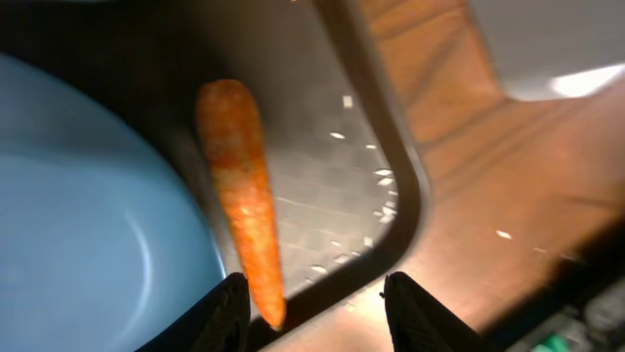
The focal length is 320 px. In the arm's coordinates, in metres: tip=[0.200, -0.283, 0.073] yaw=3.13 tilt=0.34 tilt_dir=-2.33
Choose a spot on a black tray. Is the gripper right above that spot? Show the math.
Black tray: at (138, 50)
Going straight down, the gripper lands at: (279, 211)
Error right in the image ≈ -0.061 m
Error up in the image ≈ 0.078 m
Image right, in the arm's axes = (cos(yaw), sin(yaw)) = (cos(3.13), sin(3.13)) = (-1.000, 0.012)
Image up, in the arm's axes = (-sin(yaw), cos(yaw)) = (-0.012, -1.000)
Move = error right × image right + error up × image up = -0.061 × (-1.000, 0.012) + 0.078 × (-0.012, -1.000) = (0.060, -0.079) m
New position = tip + move = (0.200, -0.283) + (0.060, -0.079) = (0.260, -0.362) m
Distance to move = √(0.060² + (-0.079)²) = 0.099 m
Lined up (within 0.02 m)? 0.099 ≥ 0.02, so no
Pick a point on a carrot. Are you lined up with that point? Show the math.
Carrot: at (229, 116)
Going straight down, the gripper lands at: (279, 211)
Error right in the image ≈ -0.024 m
Error up in the image ≈ 0.050 m
Image right, in the arm's axes = (cos(yaw), sin(yaw)) = (cos(3.13), sin(3.13)) = (-1.000, 0.012)
Image up, in the arm's axes = (-sin(yaw), cos(yaw)) = (-0.012, -1.000)
Move = error right × image right + error up × image up = -0.024 × (-1.000, 0.012) + 0.050 × (-0.012, -1.000) = (0.023, -0.050) m
New position = tip + move = (0.200, -0.283) + (0.023, -0.050) = (0.223, -0.333) m
Distance to move = √(0.023² + (-0.050)²) = 0.055 m
Lined up (within 0.02 m)? 0.055 ≥ 0.02, so no
